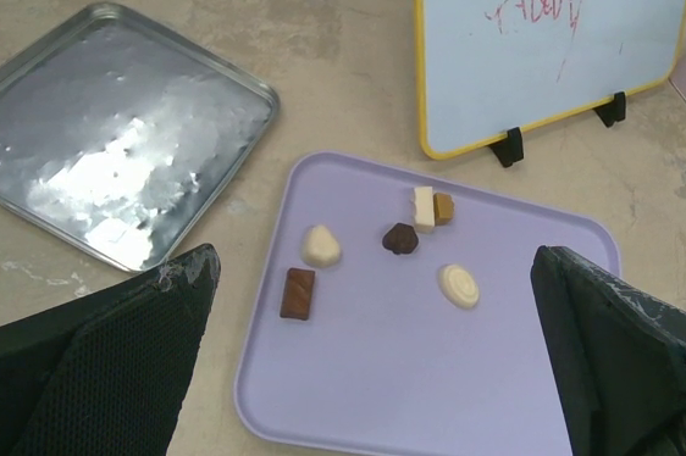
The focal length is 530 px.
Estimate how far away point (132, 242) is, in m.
0.370
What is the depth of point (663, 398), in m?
0.084
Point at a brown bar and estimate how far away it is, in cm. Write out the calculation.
Location: (300, 278)
Edge pixels: (293, 319), (301, 269)
Apparent size = sqrt((301 - 293)^2 + (319 - 269)^2) = 51 px
Real size ≈ 3.5 cm
Depth = focal length * real size / apparent size = 530 * 3.5 / 51 = 36.4 cm
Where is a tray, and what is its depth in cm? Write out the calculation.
Location: (103, 135)
Edge pixels: (5, 63), (215, 196)
Apparent size = sqrt((215 - 5)^2 + (196 - 63)^2) = 249 px
Real size ≈ 19.0 cm
Depth = focal length * real size / apparent size = 530 * 19.0 / 249 = 40.4 cm
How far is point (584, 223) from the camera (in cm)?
49.3
